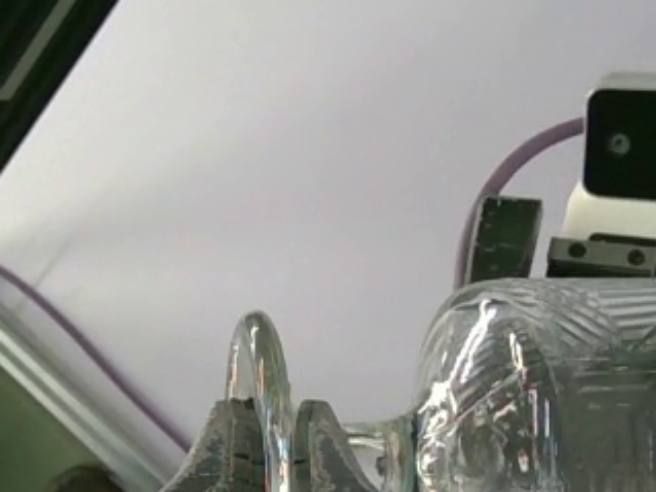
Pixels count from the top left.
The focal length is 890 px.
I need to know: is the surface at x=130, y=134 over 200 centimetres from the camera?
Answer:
No
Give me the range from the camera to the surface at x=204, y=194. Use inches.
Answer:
30.3
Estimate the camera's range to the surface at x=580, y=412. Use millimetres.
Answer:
155
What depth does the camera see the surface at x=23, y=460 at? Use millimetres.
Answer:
3828
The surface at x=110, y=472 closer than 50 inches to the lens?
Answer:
Yes
